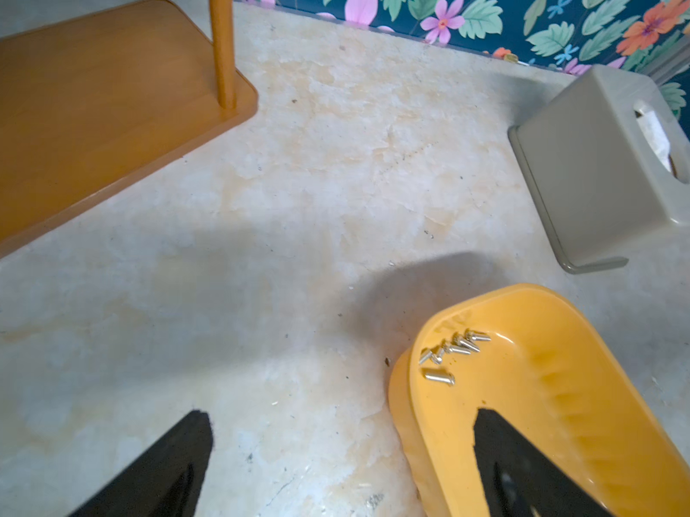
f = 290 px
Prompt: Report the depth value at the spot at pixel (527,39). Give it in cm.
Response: 45.1 centimeters.

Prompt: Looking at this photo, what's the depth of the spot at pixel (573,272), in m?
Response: 0.321 meters.

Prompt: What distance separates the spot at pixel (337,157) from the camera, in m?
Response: 0.284 meters.

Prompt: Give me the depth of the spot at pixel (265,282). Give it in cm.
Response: 22.4 centimeters.

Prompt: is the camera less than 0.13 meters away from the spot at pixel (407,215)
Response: No.

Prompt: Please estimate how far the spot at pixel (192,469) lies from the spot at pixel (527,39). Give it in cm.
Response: 62.7 centimeters.

